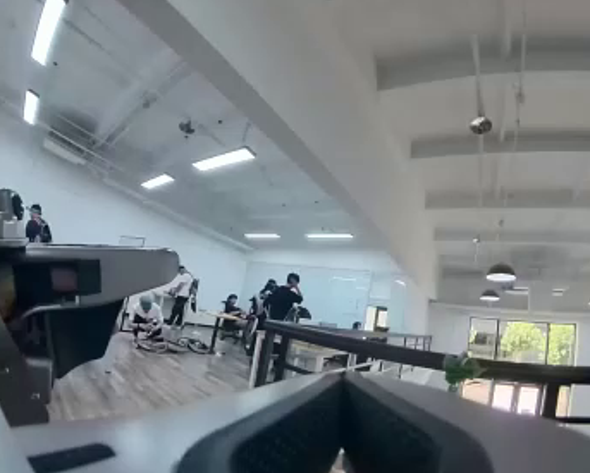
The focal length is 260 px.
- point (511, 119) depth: 2.3 metres
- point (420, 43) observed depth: 2.0 metres
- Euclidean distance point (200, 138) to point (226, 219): 2.5 metres
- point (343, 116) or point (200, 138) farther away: point (200, 138)
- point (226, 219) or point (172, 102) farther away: point (226, 219)
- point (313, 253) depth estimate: 6.3 metres
